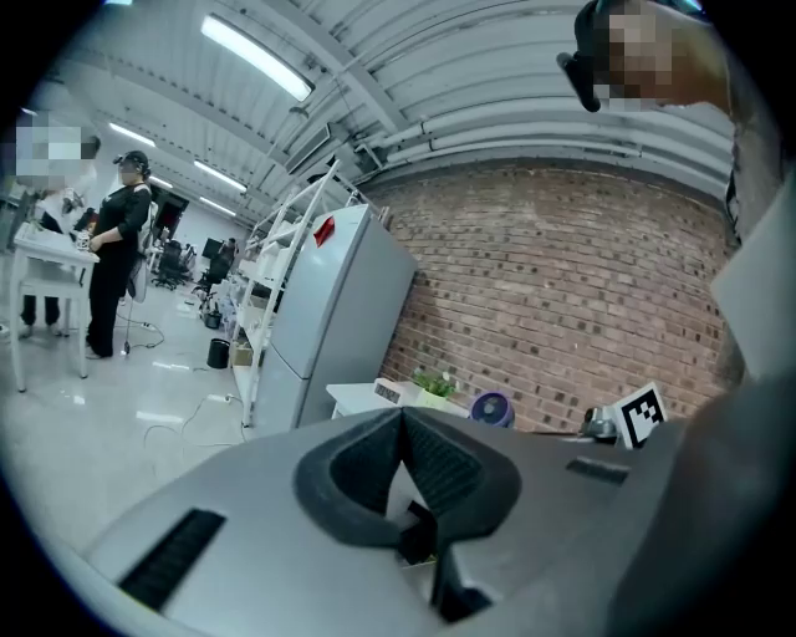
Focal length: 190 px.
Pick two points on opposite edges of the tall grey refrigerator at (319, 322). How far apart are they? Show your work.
True size ≈ 67.7 cm
Endpoints: (280, 307), (387, 348)
Size in the image = √((387 - 280)² + (348 - 307)²) = 115 px
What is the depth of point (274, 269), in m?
1.264
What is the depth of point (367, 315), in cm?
97.7
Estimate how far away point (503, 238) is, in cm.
99.5
